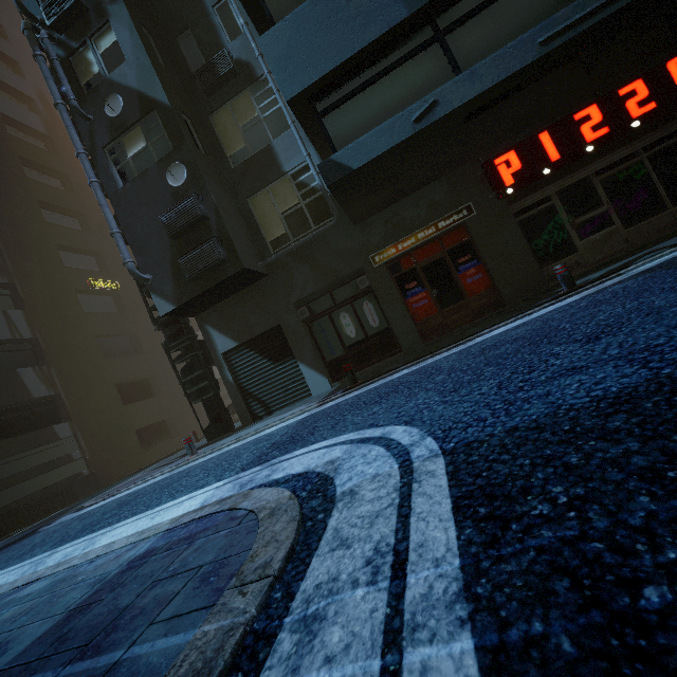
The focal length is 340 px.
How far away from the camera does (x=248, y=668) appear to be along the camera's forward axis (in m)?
1.13

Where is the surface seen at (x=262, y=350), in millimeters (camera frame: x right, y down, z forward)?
(-2416, 389, 10812)

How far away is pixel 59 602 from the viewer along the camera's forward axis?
2.57m

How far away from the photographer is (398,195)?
9.04m

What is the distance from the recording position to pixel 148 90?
9477 millimetres

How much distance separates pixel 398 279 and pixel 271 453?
6646 mm

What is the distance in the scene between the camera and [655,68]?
25.4 feet

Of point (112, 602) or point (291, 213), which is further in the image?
point (291, 213)

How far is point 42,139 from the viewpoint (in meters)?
23.3

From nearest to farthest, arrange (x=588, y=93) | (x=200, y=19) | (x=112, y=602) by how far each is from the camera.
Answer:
(x=112, y=602)
(x=588, y=93)
(x=200, y=19)

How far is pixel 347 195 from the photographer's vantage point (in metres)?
7.69

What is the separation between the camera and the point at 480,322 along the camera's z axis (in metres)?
9.15

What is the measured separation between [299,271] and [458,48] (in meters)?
6.24

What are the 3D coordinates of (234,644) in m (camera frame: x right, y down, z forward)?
(-0.37, 1.09, 1.20)

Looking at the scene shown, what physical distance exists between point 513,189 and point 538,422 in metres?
8.28

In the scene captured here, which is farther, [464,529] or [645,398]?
[645,398]

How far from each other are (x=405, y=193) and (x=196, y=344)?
825cm

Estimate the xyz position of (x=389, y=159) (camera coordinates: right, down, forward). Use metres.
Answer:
(1.06, -3.70, 6.98)

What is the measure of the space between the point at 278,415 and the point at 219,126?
923 centimetres

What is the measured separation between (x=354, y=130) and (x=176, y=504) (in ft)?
24.2

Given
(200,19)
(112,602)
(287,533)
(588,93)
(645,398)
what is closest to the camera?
(645,398)

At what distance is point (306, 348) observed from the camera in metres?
10.4

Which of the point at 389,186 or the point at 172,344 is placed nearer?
the point at 389,186
